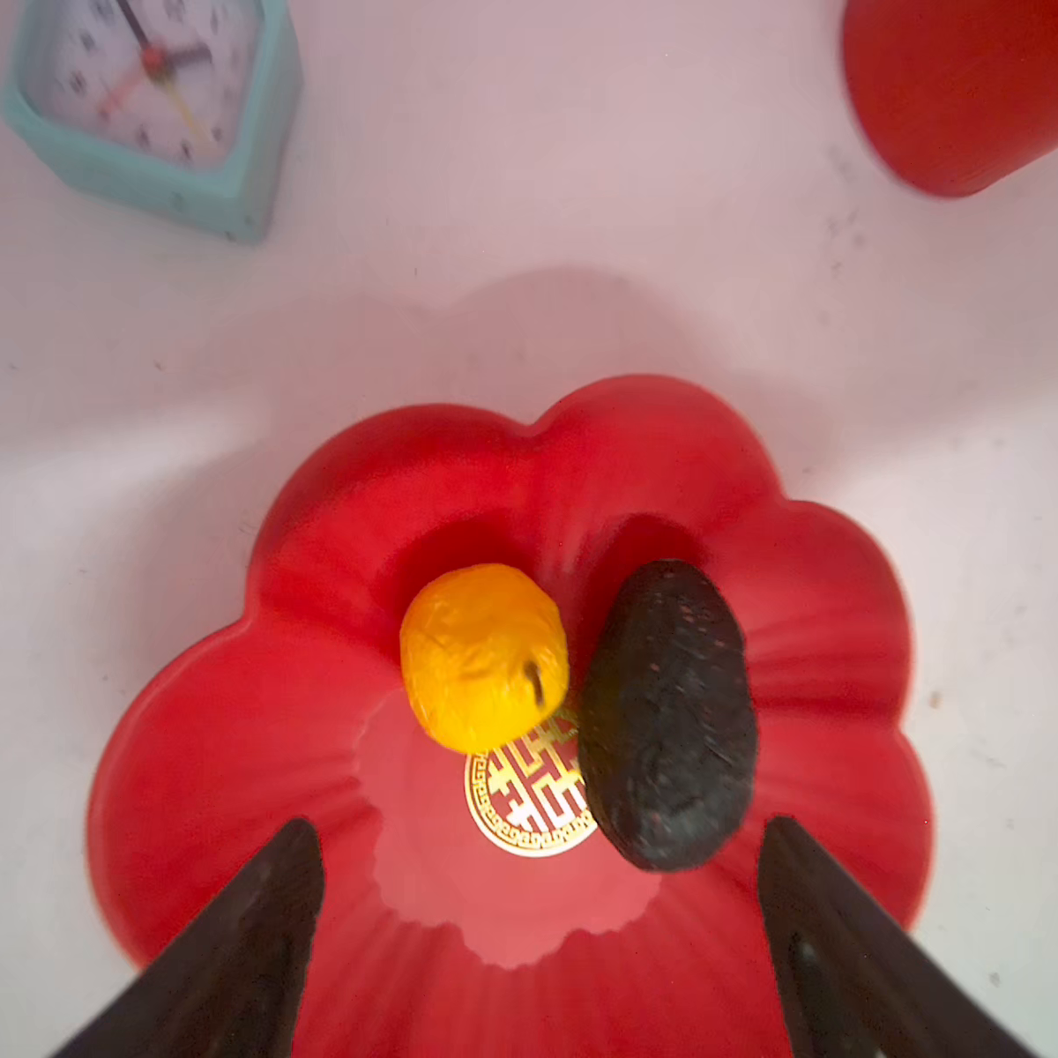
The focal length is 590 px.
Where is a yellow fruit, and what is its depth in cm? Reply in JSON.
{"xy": [482, 655], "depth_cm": 15.8}
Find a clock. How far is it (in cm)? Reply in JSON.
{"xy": [156, 100], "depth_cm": 16.0}
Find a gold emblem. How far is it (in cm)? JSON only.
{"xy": [526, 796], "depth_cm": 21.8}
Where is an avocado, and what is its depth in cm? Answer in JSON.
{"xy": [667, 715], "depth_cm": 17.1}
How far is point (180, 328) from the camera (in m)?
0.19
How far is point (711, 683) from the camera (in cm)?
17.6
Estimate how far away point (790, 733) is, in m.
0.23
